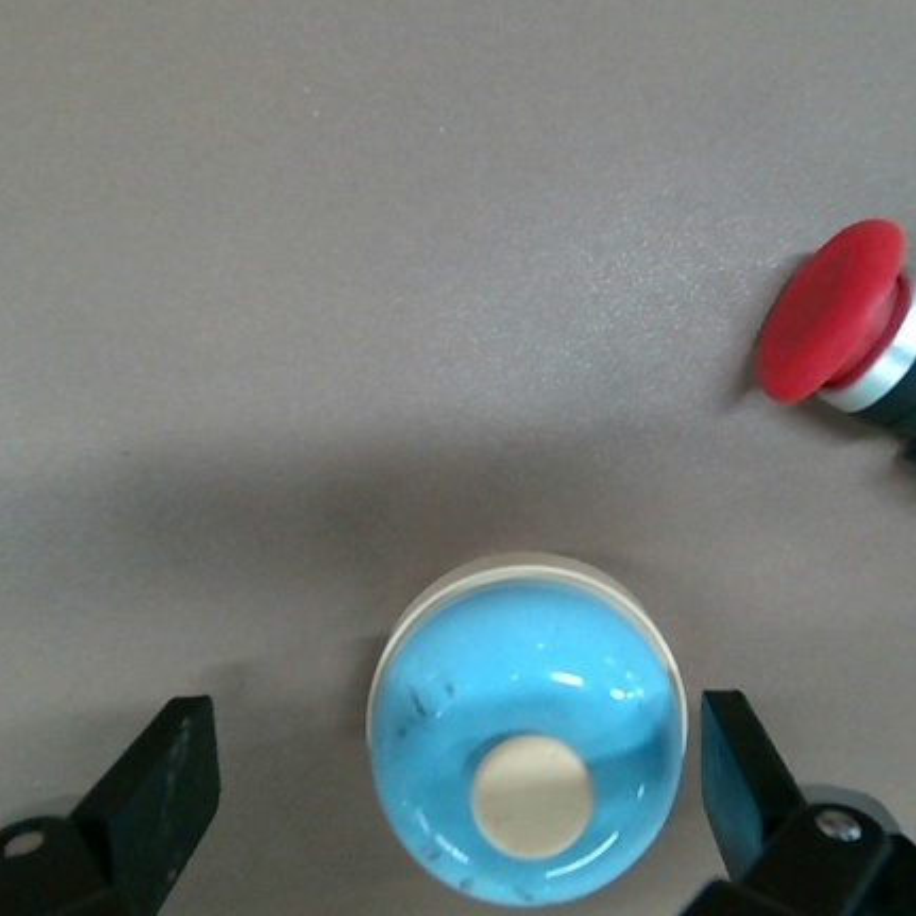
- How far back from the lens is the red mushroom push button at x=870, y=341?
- Maybe 143 mm.
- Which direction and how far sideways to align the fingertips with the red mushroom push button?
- Best guess: 73 mm to the right.
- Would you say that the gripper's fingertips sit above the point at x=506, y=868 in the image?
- Yes.
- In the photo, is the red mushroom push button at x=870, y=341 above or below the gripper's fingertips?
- The red mushroom push button at x=870, y=341 appears above the gripper's fingertips in the photo.
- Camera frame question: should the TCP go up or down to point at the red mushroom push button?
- Move the hand up.
